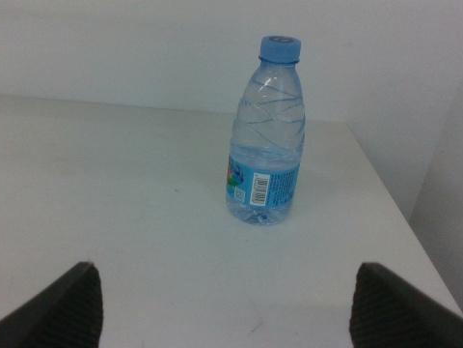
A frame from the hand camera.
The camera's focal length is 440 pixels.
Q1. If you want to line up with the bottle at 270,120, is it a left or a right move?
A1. Right.

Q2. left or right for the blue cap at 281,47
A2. Right.

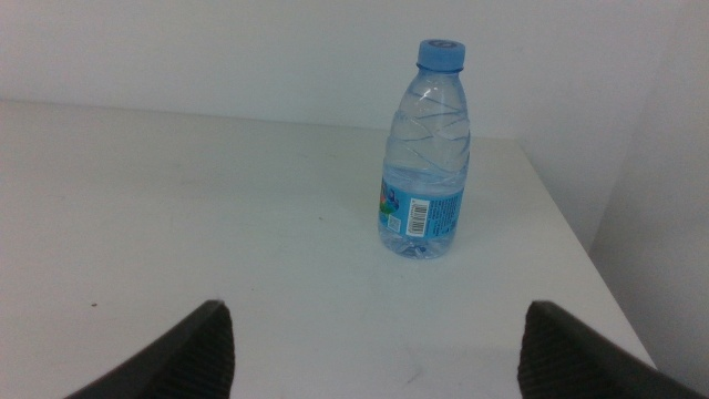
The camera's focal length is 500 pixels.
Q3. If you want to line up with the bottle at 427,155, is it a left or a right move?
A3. Right.

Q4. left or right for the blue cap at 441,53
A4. Right.

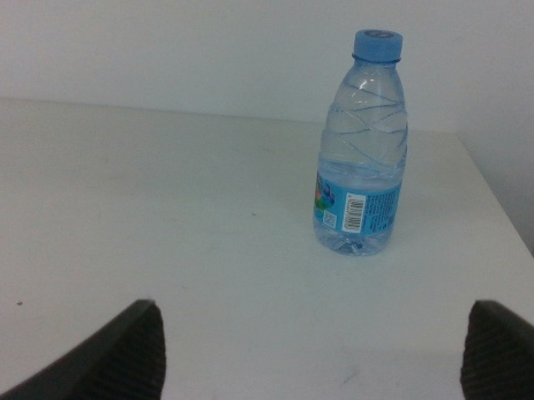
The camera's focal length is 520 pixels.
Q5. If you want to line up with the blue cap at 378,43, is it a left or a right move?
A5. Right.

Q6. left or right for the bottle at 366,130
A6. Right.

